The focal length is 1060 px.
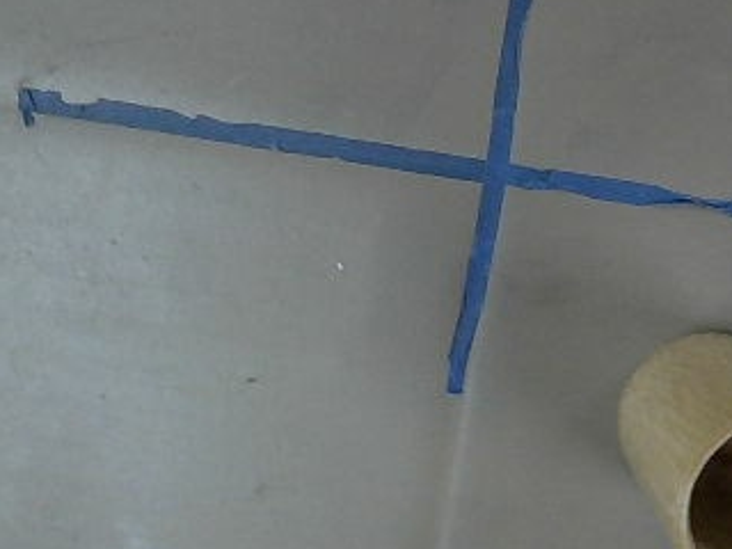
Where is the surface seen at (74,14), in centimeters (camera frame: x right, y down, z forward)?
(-12.3, -11.0, 47.0)

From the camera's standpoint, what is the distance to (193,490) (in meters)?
0.497

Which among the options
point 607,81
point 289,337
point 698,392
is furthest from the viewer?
point 289,337

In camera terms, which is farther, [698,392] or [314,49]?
[314,49]

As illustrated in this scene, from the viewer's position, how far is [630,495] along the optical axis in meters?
0.477

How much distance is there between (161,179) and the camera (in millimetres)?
477

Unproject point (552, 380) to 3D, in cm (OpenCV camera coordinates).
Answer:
(8.4, 4.8, 47.3)

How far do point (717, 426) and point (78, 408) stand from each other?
0.290 metres

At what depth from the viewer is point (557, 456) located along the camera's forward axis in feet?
1.567

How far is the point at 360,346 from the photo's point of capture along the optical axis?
18.86 inches

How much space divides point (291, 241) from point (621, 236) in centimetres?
14.6

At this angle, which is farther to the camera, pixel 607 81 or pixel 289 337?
pixel 289 337

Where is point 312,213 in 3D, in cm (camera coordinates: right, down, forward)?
(-2.3, -2.7, 47.2)

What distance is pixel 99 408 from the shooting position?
49.5 cm

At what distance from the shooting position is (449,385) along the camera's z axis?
478 millimetres

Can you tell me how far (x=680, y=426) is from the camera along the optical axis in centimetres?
37.2

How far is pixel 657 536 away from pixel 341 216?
20.8 cm

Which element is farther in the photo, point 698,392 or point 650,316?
point 650,316

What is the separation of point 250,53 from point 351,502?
206 mm

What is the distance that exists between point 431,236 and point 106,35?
0.533ft

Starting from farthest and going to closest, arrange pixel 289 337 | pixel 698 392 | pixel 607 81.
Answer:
pixel 289 337
pixel 607 81
pixel 698 392

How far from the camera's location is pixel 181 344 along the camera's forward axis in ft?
1.597

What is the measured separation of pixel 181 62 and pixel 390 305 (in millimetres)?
137
